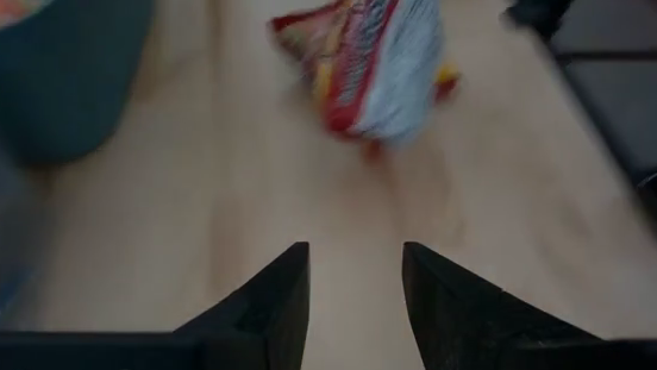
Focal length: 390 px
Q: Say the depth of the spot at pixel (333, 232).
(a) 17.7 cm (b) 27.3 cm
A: b
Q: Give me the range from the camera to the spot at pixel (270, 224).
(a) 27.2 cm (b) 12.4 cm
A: a
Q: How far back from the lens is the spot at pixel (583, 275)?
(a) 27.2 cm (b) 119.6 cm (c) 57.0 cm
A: a
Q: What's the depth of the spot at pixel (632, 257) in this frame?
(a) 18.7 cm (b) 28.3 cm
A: b
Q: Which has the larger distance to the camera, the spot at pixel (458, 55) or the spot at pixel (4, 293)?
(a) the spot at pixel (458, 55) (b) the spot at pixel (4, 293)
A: a
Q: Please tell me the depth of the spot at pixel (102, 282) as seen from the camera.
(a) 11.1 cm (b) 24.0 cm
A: b
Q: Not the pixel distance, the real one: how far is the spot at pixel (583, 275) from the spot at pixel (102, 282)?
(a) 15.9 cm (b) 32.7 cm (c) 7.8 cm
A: b
